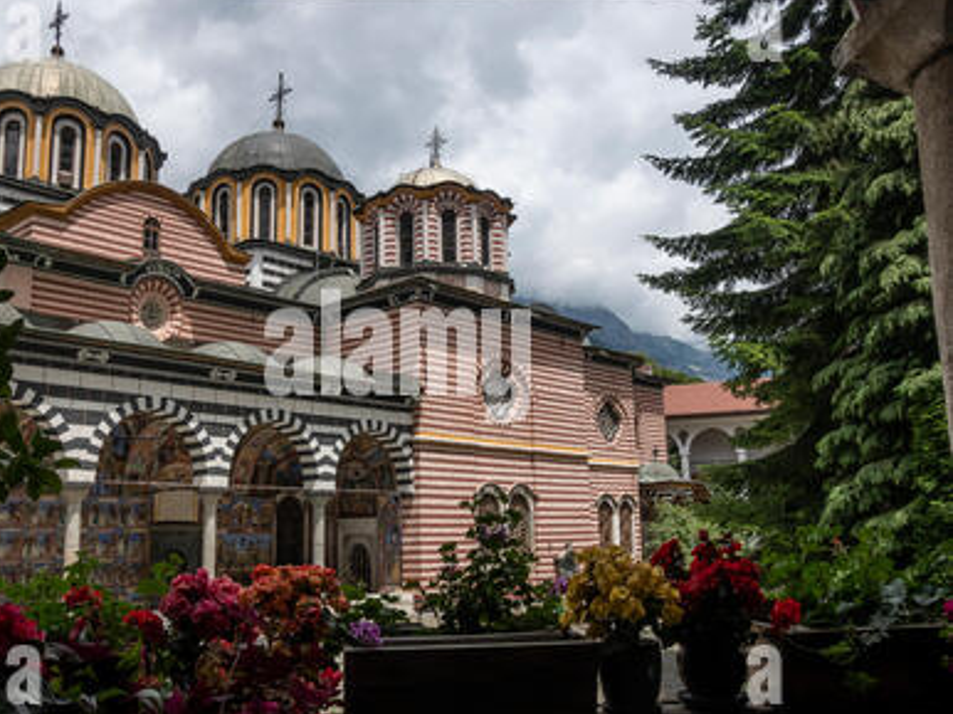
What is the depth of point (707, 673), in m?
2.629
